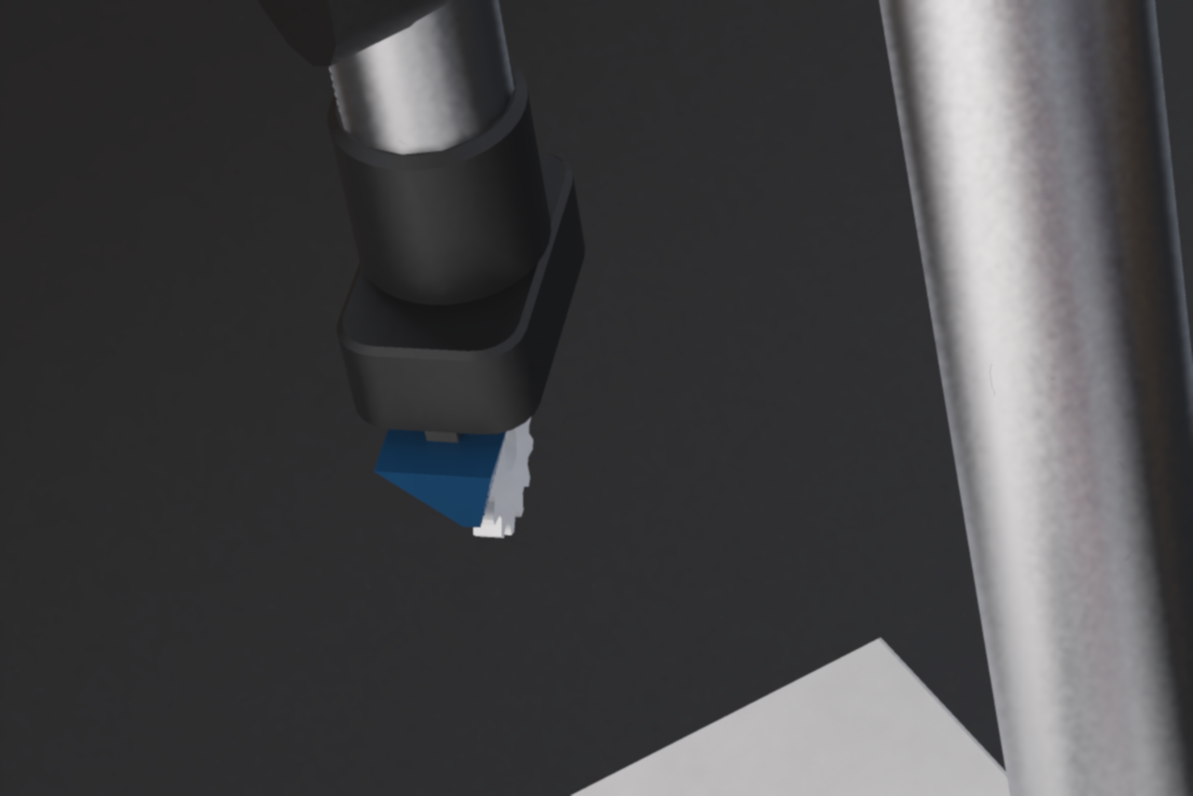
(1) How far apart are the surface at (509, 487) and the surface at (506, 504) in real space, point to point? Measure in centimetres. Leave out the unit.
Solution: 0.6
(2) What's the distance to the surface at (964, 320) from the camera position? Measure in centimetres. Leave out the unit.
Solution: 65.8
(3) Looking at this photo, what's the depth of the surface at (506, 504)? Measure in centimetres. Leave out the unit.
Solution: 107.2
